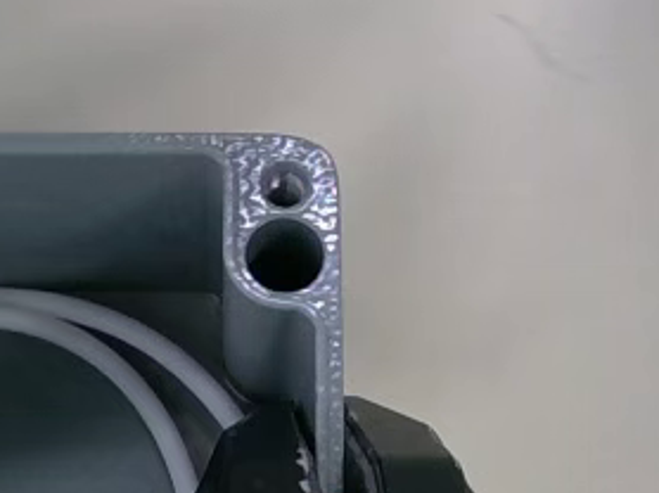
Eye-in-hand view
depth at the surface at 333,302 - 0.084 metres.
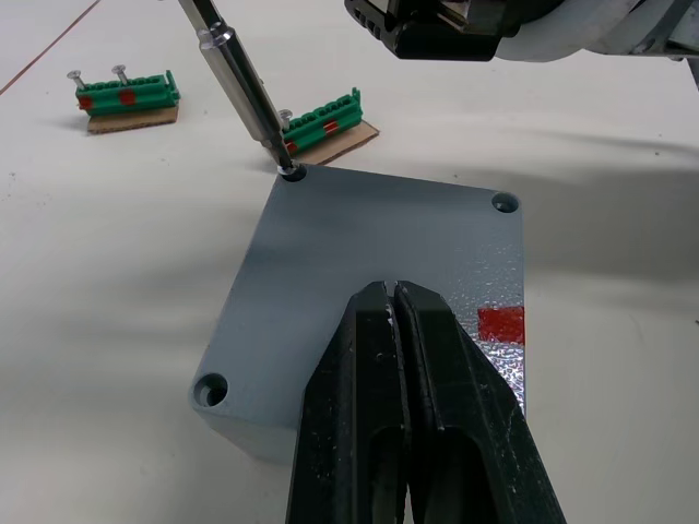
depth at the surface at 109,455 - 0.132 metres.
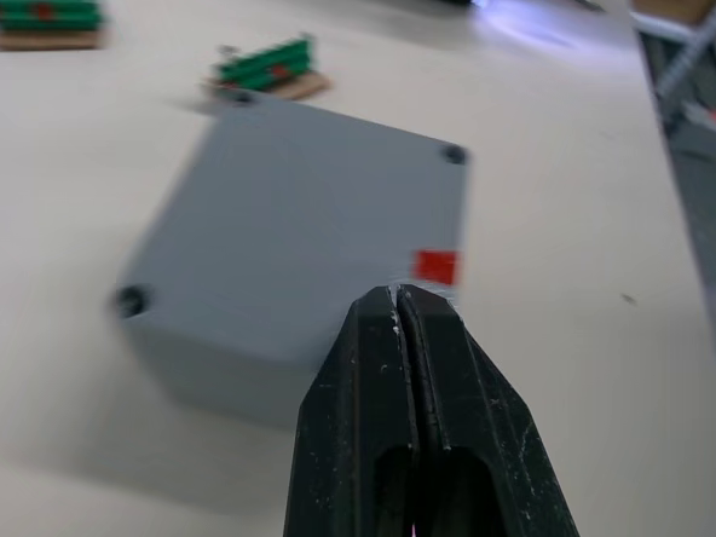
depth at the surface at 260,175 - 0.117 metres.
